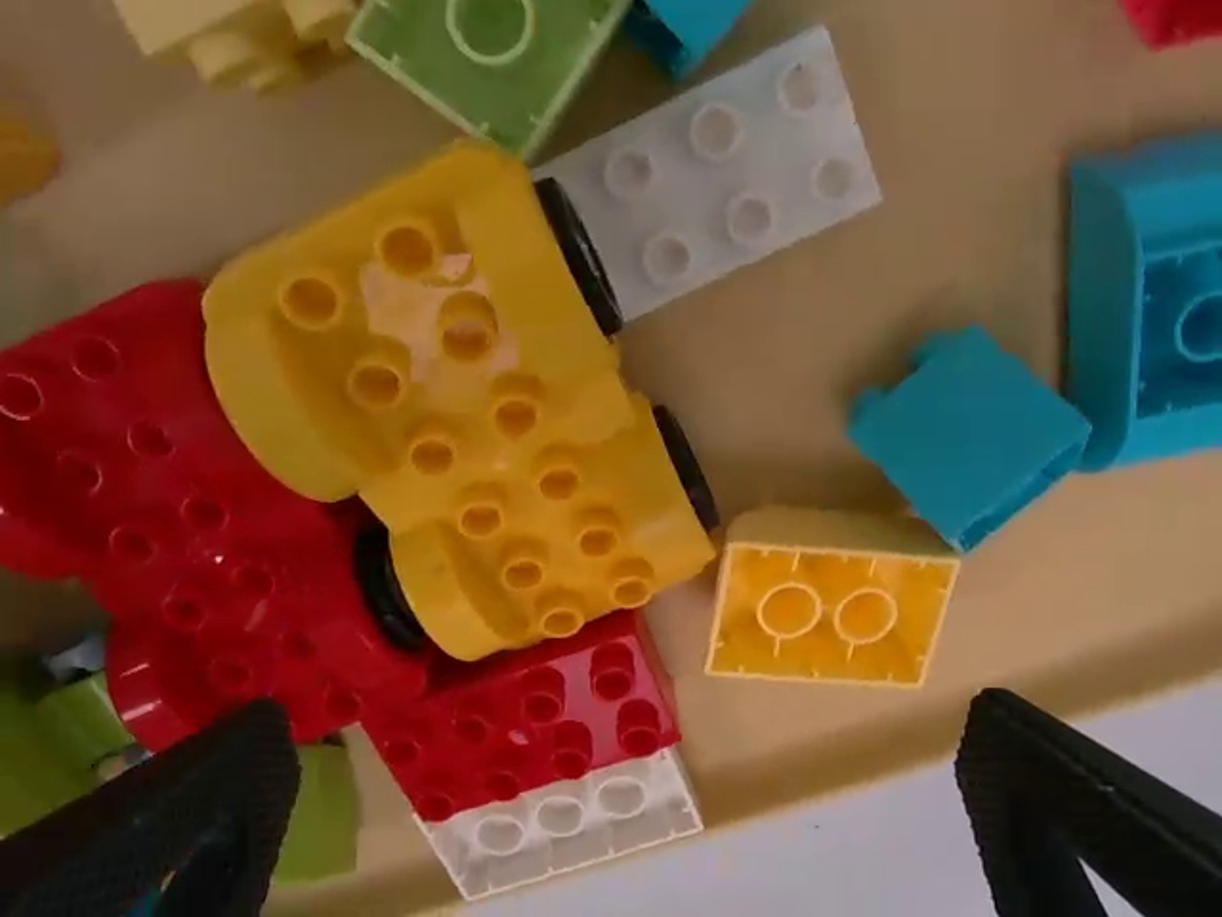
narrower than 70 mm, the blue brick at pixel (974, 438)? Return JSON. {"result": true}
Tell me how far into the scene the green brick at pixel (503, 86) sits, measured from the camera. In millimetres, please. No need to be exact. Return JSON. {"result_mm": 118}
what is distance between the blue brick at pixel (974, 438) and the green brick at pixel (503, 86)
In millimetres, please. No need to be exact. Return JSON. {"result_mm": 104}
